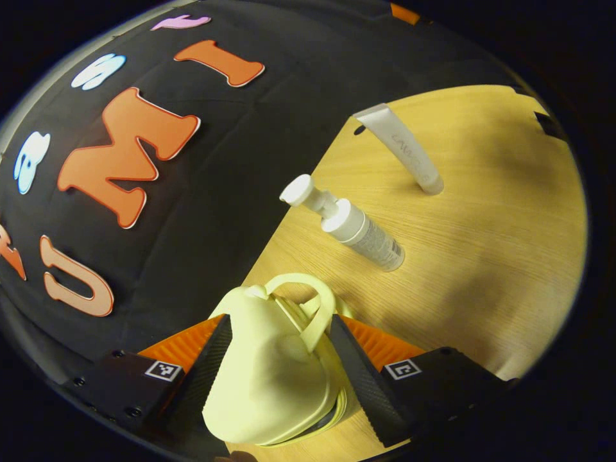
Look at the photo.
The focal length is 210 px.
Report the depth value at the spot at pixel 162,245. Roughly 46.6 centimetres
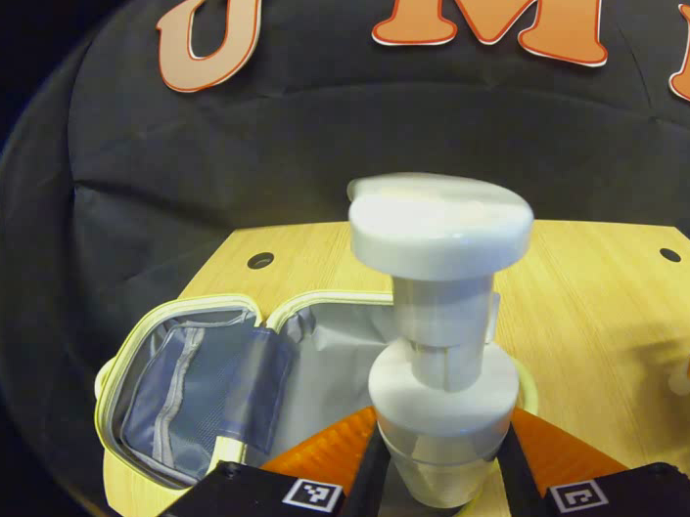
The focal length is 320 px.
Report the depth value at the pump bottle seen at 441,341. Roughly 7.3 centimetres
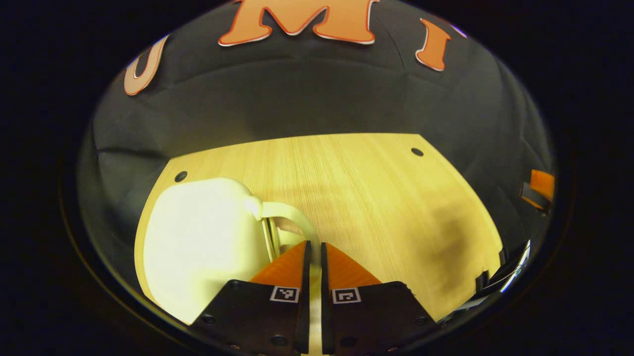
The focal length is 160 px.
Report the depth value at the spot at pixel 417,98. Roughly 35.3 centimetres
